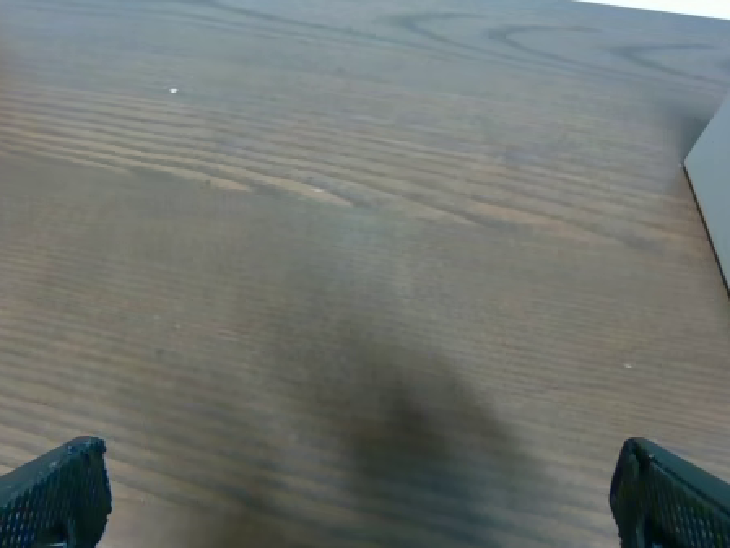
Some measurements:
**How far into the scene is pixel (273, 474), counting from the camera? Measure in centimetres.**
Its depth is about 21.0 centimetres.

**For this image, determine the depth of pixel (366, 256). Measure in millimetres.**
Estimated at 290 millimetres.

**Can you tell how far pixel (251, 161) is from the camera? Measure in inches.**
Pixel (251, 161) sits about 13.2 inches away.

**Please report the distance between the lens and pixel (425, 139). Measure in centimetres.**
Roughly 36.3 centimetres.

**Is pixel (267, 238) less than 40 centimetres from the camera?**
yes

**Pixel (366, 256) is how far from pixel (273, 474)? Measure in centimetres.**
It comes to 12.6 centimetres.

